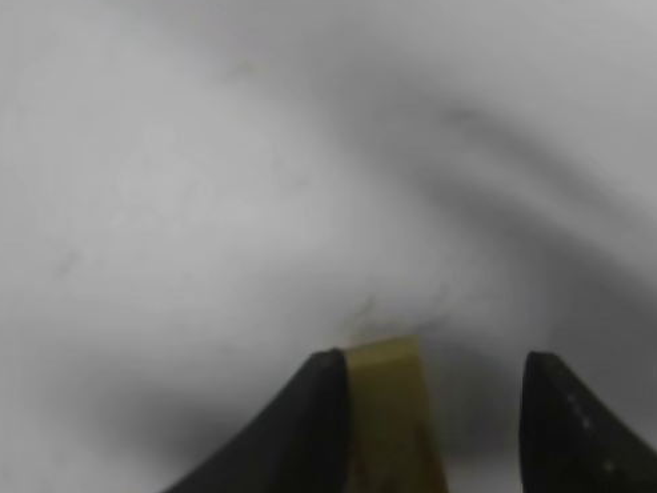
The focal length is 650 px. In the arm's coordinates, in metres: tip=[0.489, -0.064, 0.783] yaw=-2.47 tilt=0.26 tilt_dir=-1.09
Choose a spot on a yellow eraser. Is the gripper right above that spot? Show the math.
Yellow eraser: pixel (391, 428)
Where the gripper would land: (429, 388)
Error right in the picture ~ -0.007 m
Error up in the picture ~ -0.007 m
Picture right, in the arm's axes = (cos(yaw), sin(yaw)) = (cos(-2.47), sin(-2.47)) = (-0.783, -0.622)
Picture up, in the arm's axes = (-sin(yaw), cos(yaw)) = (0.622, -0.783)
Move = error right * picture right + error up * picture up = -0.007 * (-0.783, -0.622) + (-0.007) * (0.622, -0.783) = (0.001, 0.010) m
Goal = tip + move = (0.489, -0.064) + (0.001, 0.010) = (0.490, -0.054) m
Length of the move = sqrt(0.001**2 + 0.010**2) = 0.010 m
Lined up (within 0.02 m)? 0.010 < 0.02, so yes
